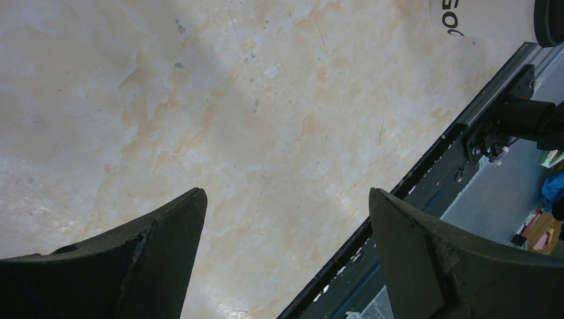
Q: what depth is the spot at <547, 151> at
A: 672 mm
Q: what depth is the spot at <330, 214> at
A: 345 mm
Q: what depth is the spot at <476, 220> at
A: 595 mm
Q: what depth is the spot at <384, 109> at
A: 335 mm
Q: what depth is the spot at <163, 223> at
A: 100 mm
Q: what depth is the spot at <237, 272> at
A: 296 mm
